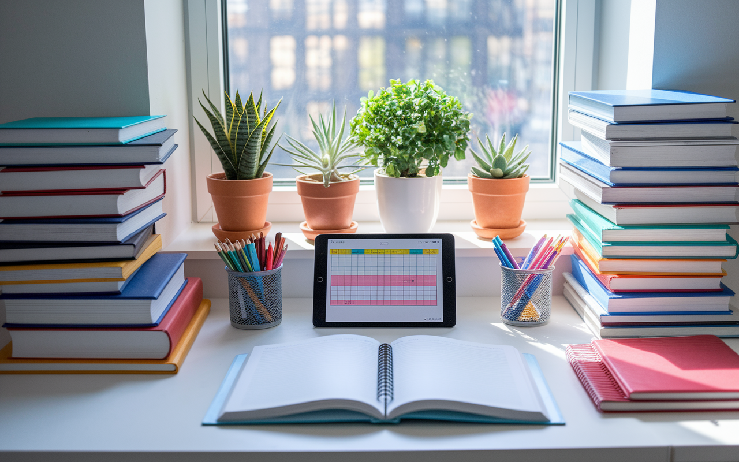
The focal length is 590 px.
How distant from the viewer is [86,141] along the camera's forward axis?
1.01m

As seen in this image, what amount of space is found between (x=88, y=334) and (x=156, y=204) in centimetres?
29

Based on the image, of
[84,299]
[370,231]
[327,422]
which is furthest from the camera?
[370,231]

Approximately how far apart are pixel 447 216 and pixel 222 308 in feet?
2.14

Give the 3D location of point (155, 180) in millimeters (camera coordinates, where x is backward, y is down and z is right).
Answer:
(-1155, -99, -421)

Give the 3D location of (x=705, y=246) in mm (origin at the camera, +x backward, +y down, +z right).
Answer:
(-1088, 28, 621)

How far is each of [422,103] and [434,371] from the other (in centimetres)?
64

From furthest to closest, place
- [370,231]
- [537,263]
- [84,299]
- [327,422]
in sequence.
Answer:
[370,231] > [537,263] > [84,299] > [327,422]

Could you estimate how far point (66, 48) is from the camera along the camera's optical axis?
1213 millimetres

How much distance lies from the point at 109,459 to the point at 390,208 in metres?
0.80

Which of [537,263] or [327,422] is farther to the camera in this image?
[537,263]

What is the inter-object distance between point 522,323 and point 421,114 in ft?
1.65

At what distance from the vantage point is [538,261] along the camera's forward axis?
119 centimetres

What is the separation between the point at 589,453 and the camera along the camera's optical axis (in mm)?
778

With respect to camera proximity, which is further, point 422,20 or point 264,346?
point 422,20

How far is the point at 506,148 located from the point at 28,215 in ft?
3.49

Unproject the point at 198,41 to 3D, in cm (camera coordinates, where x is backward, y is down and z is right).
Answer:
(-150, -48, -44)

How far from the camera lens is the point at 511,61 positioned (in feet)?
5.15

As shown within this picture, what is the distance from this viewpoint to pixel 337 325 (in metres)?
1.19

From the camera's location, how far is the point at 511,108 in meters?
1.59

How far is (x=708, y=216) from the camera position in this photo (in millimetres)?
1076

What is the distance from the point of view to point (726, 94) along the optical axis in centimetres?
122
